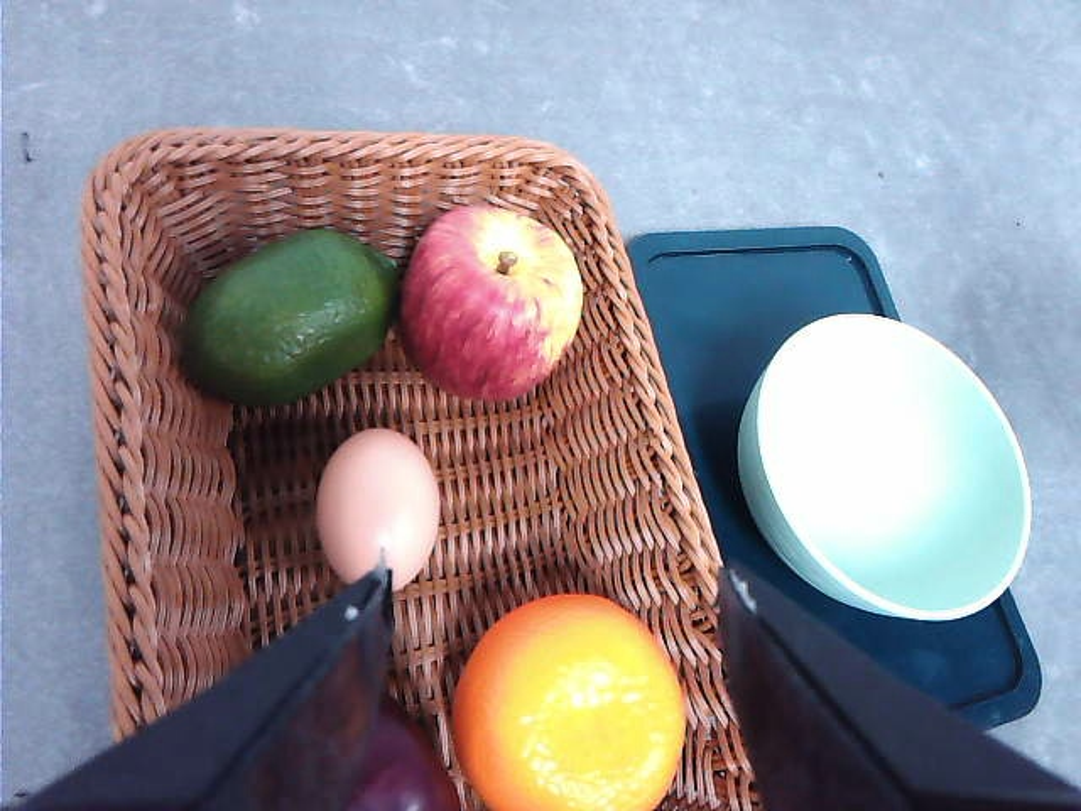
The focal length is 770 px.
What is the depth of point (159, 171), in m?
0.28
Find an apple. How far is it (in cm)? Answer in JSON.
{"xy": [494, 279], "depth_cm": 27.9}
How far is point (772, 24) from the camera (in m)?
0.52
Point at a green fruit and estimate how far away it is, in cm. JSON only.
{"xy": [298, 313], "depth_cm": 26.9}
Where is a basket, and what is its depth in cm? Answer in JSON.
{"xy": [568, 489], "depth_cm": 33.0}
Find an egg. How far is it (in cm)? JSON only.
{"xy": [377, 499], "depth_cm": 26.9}
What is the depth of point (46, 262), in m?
0.31
